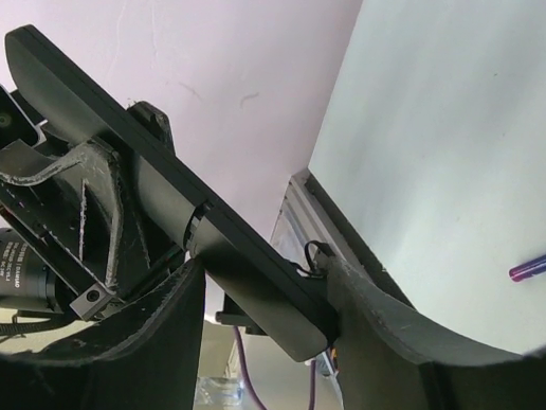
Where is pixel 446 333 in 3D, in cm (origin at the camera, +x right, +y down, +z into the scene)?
(3.4, 2.5, 8.1)

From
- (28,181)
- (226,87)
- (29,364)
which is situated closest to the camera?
(29,364)

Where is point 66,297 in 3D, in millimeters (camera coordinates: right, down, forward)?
(-123, 55, 242)

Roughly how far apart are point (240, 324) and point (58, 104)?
32.2cm

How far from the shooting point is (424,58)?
441 mm

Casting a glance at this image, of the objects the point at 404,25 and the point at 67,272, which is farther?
the point at 404,25

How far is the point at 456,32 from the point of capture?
1.310ft

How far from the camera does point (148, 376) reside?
2.99 inches

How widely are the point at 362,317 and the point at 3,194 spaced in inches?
7.64

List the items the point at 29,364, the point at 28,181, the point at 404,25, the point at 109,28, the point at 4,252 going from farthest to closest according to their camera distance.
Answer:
the point at 109,28 → the point at 404,25 → the point at 4,252 → the point at 28,181 → the point at 29,364

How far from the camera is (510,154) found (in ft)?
1.04

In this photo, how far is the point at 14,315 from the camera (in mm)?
255

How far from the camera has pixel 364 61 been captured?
573mm

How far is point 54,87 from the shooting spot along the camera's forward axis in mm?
145

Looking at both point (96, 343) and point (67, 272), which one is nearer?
point (96, 343)

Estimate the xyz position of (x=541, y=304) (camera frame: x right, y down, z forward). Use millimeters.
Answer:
(179, 66, 272)

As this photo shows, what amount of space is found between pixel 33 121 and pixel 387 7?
17.96 inches

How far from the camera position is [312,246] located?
0.59m

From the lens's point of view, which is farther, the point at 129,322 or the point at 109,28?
the point at 109,28

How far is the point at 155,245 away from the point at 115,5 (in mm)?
534

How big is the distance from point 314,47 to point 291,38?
0.133 feet

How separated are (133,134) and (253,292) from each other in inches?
2.53

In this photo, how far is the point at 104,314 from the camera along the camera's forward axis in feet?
0.64
